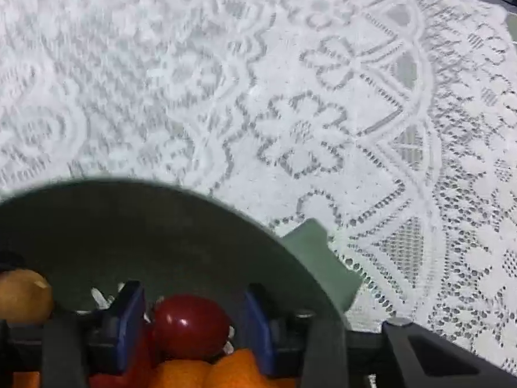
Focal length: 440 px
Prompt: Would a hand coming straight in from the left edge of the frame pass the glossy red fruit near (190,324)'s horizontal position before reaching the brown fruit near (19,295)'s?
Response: no

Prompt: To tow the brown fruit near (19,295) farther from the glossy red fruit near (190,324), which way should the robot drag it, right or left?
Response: left

